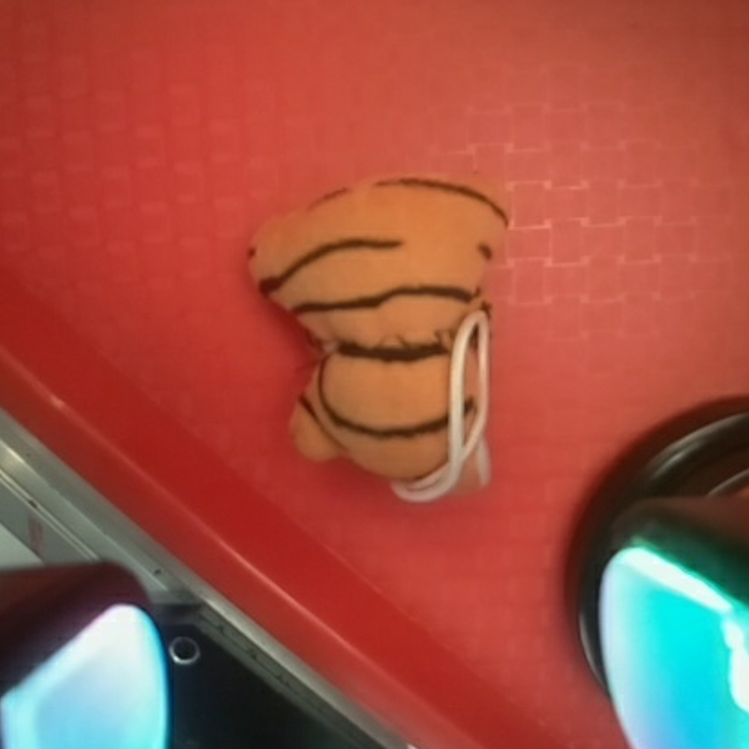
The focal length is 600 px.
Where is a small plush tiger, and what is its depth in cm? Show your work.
Pixel: (378, 267)
Opposite edges: (361, 467), (382, 179)
Apparent size = √((382 - 361)² + (467 - 179)²) = 289 px
Actual size ≈ 5.1 cm
Distance from the camera = focal length × actual size / apparent size = 600 × 5.1 / 289 = 10.6 cm
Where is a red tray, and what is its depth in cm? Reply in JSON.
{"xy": [737, 135], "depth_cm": 12.9}
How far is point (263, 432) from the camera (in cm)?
13.7
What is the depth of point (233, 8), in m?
0.12
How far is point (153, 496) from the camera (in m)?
0.13
